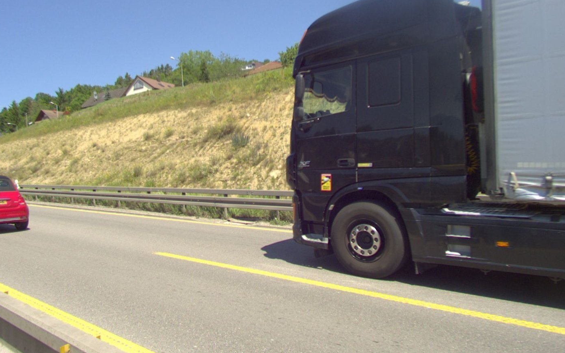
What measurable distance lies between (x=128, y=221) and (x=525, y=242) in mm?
10470

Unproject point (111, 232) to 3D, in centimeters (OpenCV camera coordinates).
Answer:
(-430, 136, 972)

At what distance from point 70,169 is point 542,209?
99.3ft

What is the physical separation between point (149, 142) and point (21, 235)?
62.7ft

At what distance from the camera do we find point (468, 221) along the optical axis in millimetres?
4992

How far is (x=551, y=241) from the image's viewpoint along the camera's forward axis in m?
4.59

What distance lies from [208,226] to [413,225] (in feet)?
19.4

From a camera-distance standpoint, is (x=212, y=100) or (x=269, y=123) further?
(x=212, y=100)

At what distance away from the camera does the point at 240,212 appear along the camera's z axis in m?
12.8

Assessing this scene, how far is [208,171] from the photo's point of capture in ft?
64.0

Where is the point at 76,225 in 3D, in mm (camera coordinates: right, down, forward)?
(-5952, 1393, 11061)

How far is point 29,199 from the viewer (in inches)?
348

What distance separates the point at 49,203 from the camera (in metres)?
9.40

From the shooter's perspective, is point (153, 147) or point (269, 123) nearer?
point (269, 123)

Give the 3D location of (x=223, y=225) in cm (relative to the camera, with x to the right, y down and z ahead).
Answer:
(-165, 131, 1095)

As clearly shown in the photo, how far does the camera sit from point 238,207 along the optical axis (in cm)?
1189

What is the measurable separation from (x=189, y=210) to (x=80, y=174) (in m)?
17.8

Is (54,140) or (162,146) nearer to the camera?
(162,146)

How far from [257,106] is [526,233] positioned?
21.4m

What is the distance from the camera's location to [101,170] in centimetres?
2614

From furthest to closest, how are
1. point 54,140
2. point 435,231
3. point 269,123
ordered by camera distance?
point 54,140, point 269,123, point 435,231

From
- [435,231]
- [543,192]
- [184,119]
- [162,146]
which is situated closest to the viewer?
[543,192]

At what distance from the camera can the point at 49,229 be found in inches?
365
